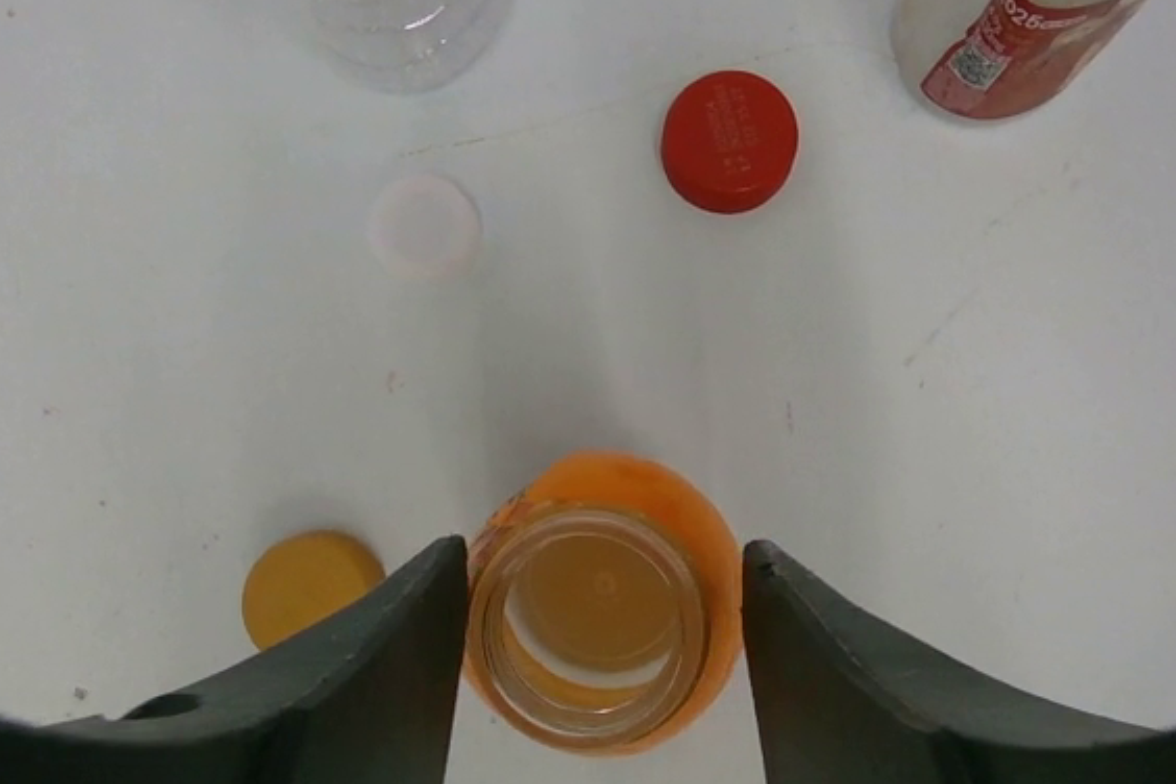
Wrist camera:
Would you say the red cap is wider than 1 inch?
Yes.
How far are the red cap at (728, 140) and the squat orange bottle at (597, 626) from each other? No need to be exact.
6 inches.
